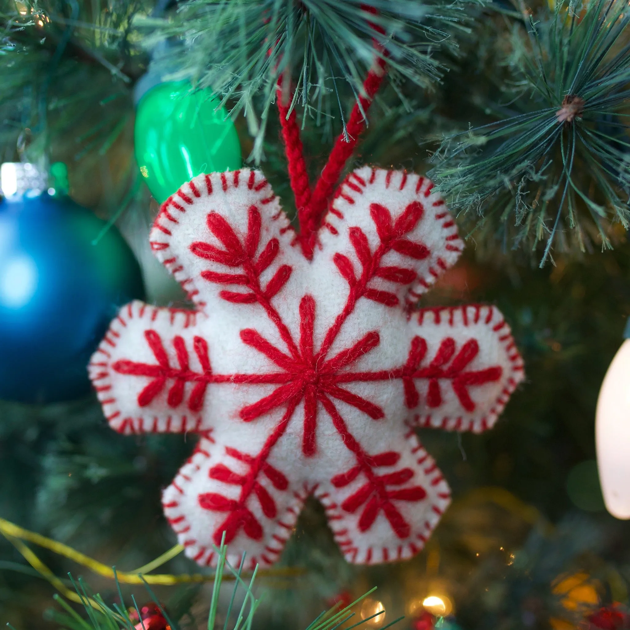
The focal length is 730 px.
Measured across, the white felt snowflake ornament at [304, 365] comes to 10.8 centimeters.
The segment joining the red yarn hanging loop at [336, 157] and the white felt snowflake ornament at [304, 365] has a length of 5.1 centimeters.
